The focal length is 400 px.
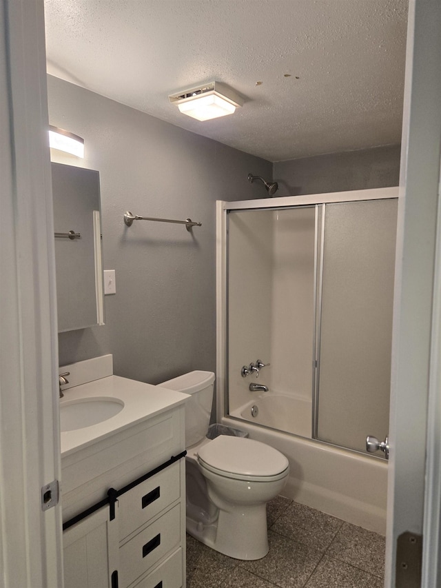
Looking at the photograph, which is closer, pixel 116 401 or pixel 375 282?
pixel 116 401

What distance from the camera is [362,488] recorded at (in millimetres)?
2375

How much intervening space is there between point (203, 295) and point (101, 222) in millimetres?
970

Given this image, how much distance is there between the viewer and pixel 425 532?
47 centimetres

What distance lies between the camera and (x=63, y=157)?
182 centimetres

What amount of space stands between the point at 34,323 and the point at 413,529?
0.75 metres

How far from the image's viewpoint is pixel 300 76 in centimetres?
177

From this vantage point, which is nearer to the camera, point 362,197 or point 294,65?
point 294,65

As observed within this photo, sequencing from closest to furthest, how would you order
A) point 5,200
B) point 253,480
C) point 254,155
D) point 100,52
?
1. point 5,200
2. point 100,52
3. point 253,480
4. point 254,155

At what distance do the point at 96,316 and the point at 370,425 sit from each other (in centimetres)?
177

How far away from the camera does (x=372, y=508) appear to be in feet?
7.68

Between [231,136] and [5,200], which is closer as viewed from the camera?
[5,200]

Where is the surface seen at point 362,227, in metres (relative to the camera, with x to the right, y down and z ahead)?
(0.86, -0.41, 2.42)

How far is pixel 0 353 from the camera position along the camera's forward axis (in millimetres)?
782

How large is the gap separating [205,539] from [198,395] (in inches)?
30.8

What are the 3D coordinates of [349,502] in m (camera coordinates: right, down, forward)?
(0.78, 1.26, 2.42)

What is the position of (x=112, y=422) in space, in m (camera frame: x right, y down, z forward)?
(-0.40, 0.48, 1.50)

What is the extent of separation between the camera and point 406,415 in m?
0.49

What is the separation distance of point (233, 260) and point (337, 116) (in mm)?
1185

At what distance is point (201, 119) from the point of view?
2113mm

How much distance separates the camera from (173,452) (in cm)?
176

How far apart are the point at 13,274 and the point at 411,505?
0.78 m

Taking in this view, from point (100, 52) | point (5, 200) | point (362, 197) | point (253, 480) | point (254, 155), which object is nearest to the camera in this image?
point (5, 200)
